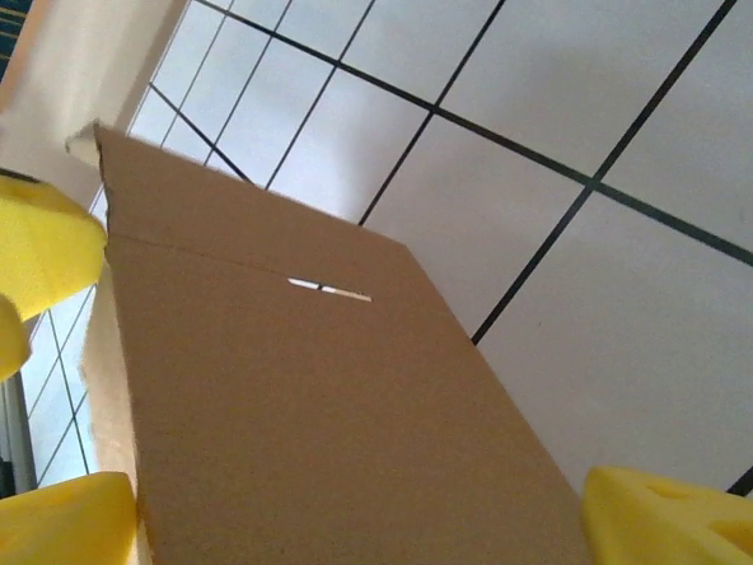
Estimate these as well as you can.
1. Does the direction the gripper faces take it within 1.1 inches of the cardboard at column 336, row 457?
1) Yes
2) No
1)
